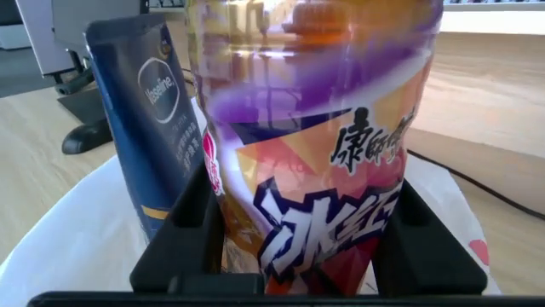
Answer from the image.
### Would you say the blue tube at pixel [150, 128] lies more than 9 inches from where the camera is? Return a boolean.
False

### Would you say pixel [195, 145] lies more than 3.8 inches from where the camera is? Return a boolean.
True

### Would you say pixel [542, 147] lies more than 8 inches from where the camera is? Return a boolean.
True

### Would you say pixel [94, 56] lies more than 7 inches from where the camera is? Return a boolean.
False

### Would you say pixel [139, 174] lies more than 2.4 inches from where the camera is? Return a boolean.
True

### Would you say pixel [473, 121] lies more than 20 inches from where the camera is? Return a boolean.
False

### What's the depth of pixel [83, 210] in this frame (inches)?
7 inches.

